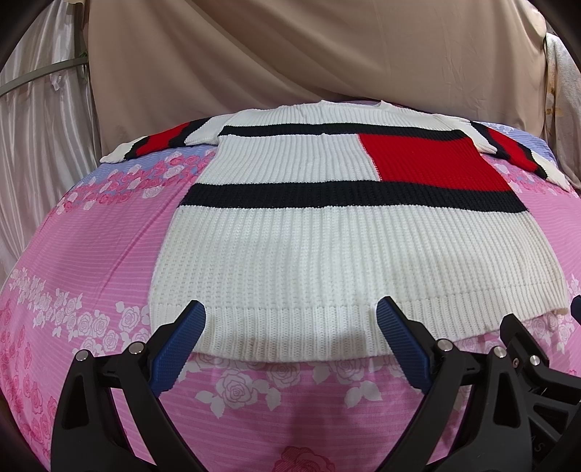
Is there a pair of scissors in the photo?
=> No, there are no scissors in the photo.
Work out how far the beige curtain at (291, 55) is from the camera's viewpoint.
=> 40.9 centimeters.
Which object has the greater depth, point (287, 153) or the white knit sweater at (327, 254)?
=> It would be point (287, 153).
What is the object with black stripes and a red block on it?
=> It is a knitted sweater laid out flat.
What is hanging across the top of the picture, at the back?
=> A beige cloth
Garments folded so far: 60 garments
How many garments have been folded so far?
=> 60 garments have been folded so far.
